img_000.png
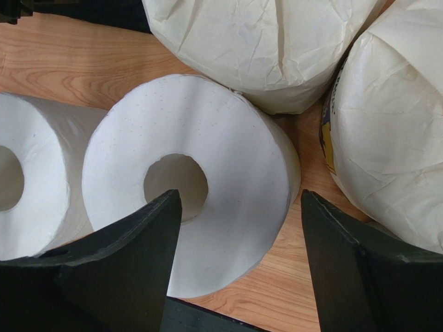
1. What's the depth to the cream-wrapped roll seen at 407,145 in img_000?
10.0 centimetres
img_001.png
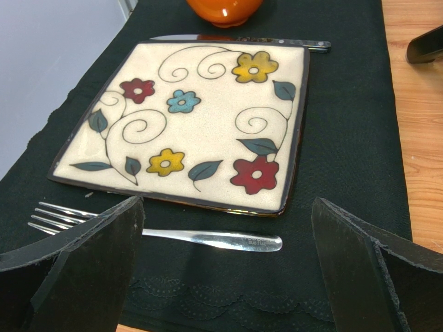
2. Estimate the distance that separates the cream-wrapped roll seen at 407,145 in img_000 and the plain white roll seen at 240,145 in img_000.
6.5 centimetres
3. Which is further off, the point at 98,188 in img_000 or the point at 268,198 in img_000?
The point at 98,188 in img_000
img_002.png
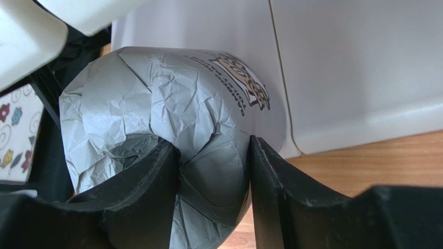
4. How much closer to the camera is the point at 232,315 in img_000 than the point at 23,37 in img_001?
11.0 centimetres
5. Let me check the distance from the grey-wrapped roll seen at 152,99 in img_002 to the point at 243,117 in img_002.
4.2 centimetres
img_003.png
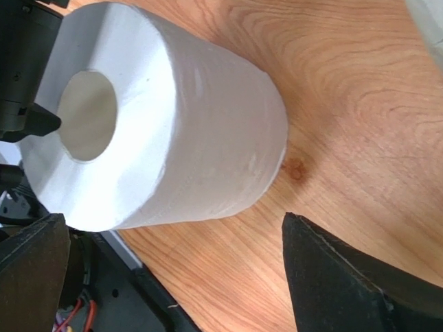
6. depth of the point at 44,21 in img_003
15.3 centimetres
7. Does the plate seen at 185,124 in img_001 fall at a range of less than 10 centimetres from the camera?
No
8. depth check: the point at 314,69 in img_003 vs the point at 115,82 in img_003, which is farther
The point at 314,69 in img_003
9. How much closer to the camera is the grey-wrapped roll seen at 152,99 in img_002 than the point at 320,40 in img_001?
23.2 centimetres
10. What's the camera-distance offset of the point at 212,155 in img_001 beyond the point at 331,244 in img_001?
14.5 centimetres
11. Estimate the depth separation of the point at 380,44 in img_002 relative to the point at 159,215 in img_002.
12.0 centimetres
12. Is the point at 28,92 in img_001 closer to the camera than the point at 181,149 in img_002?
No
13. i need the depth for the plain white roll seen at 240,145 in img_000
13.2 centimetres
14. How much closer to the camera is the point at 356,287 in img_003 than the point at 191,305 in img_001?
11.1 centimetres
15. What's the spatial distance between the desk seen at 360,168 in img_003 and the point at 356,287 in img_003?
14.5 centimetres
